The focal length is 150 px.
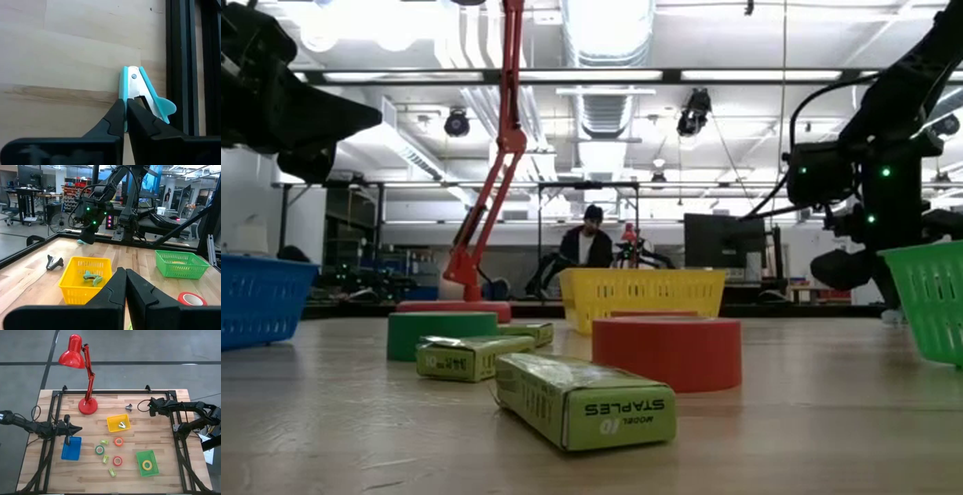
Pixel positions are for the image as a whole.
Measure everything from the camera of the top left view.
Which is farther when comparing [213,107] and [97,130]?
[213,107]

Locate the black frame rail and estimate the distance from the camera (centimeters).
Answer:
(183, 68), 14.9 centimeters

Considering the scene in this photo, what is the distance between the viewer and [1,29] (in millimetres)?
112

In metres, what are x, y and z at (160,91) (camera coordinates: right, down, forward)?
(0.054, 0.010, 0.160)

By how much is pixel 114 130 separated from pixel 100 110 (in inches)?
2.79

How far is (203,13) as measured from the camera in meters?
0.186

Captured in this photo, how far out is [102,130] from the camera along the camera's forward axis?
0.063m

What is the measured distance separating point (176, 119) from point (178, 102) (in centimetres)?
1.7

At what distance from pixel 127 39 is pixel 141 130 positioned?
10.7cm

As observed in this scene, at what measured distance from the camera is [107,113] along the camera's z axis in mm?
81

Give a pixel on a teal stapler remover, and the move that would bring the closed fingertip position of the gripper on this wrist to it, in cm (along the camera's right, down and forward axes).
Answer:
[144, 93], offset (1.7, -0.8, 2.0)

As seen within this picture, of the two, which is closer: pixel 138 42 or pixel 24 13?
pixel 24 13

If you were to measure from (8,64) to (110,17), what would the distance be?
0.324ft

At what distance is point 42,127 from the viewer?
115mm

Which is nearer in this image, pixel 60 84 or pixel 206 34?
pixel 60 84

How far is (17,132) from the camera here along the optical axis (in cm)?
10.9

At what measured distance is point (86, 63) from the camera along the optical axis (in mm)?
134

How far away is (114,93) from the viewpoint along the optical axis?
0.458ft

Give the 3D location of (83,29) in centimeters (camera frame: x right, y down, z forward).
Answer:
(-2.4, -4.9, 13.6)
